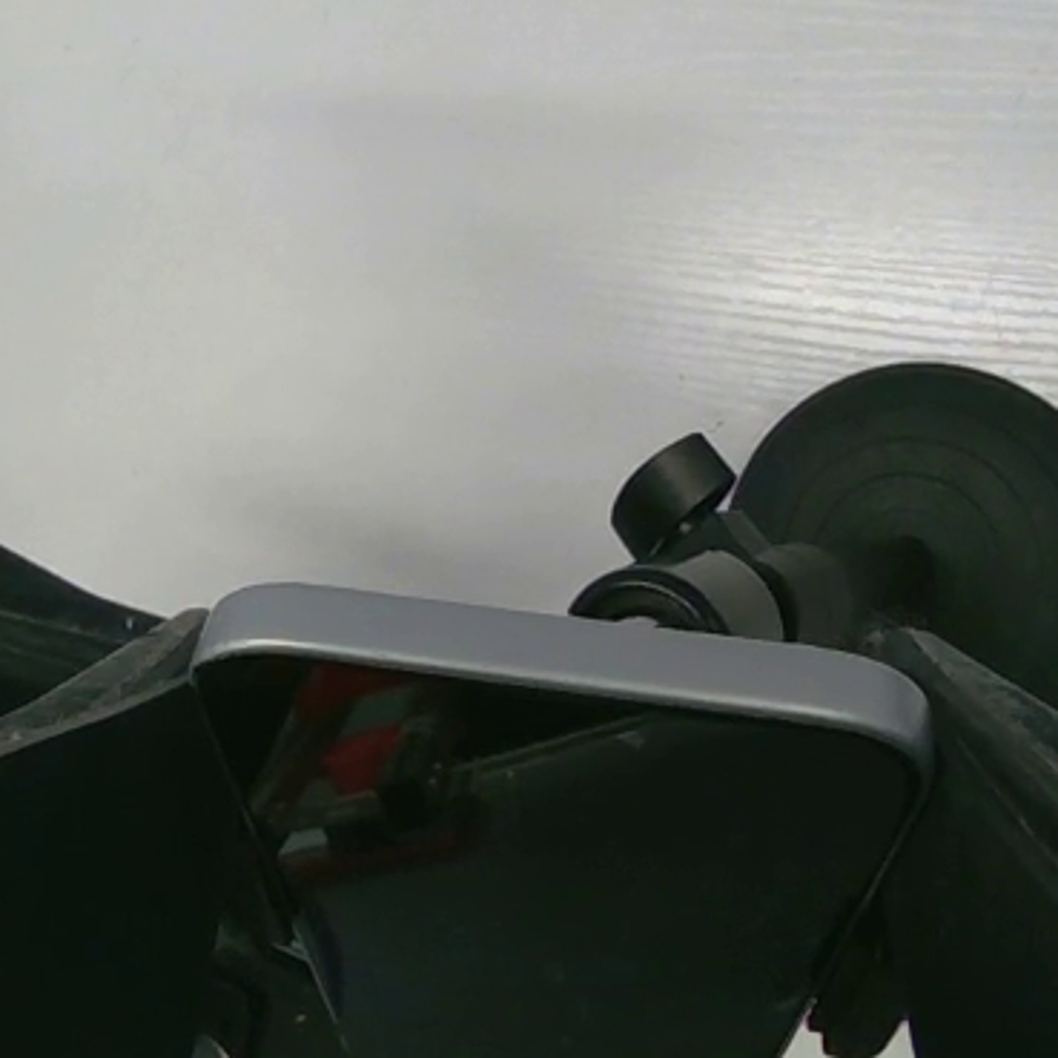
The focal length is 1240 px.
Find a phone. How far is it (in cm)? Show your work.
Pixel: (577, 809)
Edges: (247, 814), (866, 898)
Apparent span = √((866 − 247)² + (898 − 814)²) = 625 px
Actual span ≈ 6.3 cm
Depth = focal length × actual span / apparent span = 1240 × 6.3 / 625 = 12.5 cm
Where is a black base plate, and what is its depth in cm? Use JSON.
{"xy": [924, 457], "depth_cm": 34.1}
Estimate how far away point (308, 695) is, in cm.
11.3
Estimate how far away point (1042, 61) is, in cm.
33.8
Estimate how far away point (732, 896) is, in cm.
12.5
